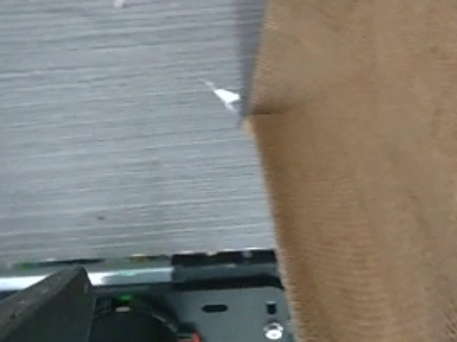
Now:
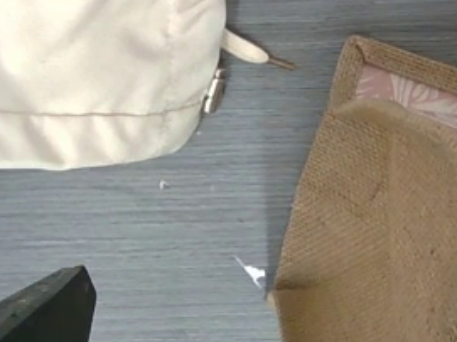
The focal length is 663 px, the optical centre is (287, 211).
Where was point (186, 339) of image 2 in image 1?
[161, 171]
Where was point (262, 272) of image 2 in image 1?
[235, 95]
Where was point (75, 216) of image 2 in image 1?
[28, 44]
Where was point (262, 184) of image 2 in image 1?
out of view
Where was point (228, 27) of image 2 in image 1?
out of view
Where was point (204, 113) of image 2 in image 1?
out of view
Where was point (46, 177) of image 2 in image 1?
out of view
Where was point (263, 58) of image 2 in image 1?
out of view
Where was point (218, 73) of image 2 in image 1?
out of view
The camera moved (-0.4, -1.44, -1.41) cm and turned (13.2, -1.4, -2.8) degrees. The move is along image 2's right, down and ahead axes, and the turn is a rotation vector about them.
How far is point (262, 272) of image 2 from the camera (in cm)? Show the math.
Match in image 1: (235, 95)
Lens distortion: small
Corrected for the turn = (235, 95) rotated by (-13.2, 1.4, 2.8) degrees = (254, 247)
Parallax in y = 247 - 272 = -25 px
Pixels from centre = 247 - 211 = 36 px
Depth = (focal length · move down - pixels from centre · move ahead) / parallax = (663 · (-1.44) - 36 · (-1.41)) / (-25) = (-954.72 - (-50.76)) / (-25) = -903.96 / (-25) = 36.2 cm
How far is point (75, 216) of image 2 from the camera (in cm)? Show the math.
Match in image 1: (28, 44)
Lens distortion: small
Corrected for the turn = (28, 44) rotated by (-13.2, 1.4, 2.8) degrees = (59, 189)
Parallax in y = 189 - 216 = -27 px
Pixels from centre = 189 - 211 = -22 px
Depth = (focal length · move down - pixels from centre · move ahead) / parallax = (663 · (-1.44) - (-22) · (-1.41)) / (-27) = (-954.72 - 31.02) / (-27) = -985.74 / (-27) = 36.5 cm
